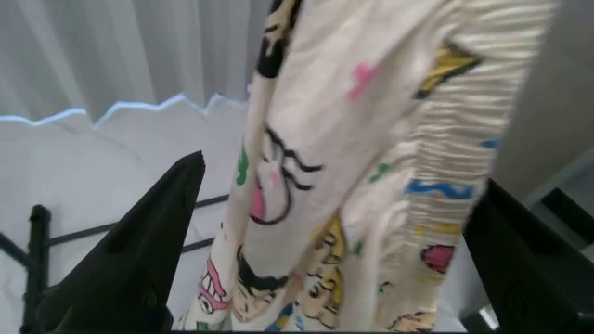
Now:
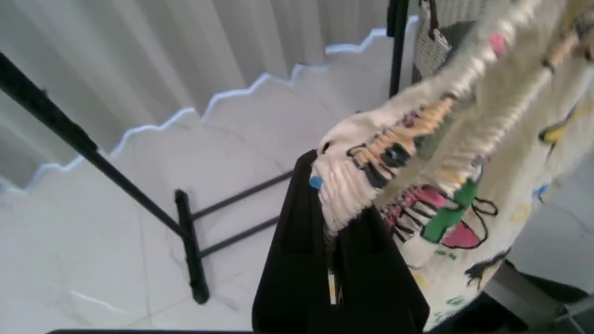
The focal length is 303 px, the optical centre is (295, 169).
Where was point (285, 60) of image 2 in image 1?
[204, 87]
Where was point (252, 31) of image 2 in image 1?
[175, 49]
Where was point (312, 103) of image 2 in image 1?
[222, 136]
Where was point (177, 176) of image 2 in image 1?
[43, 187]
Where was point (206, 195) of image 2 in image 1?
[76, 215]
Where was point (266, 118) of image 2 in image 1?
[171, 141]
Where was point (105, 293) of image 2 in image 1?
out of view
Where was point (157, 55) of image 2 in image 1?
[51, 43]
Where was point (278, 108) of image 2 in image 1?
[186, 133]
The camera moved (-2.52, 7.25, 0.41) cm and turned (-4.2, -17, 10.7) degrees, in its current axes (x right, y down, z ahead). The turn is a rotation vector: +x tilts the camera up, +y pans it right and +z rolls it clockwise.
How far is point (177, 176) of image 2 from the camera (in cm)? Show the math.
Same point in image 1: (43, 187)
Lens distortion: small
Corrected for the turn = (43, 187) rotated by (4.2, 17, -10.7) degrees = (173, 195)
Parallax in y = 195 - 176 = 19 px
Pixels from centre = 195 - 169 = 26 px
Depth = (focal length * move down - pixels from centre * move ahead) / parallax = (303 * 7.25 - 26 * 0.41) / 19 = (2196.75 - 10.66) / 19 = 2186.09 / 19 = 115.1 cm
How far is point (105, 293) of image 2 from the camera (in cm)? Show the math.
Same point in image 1: out of view, so can't triangulate
Depth by eye: about 89.3 cm
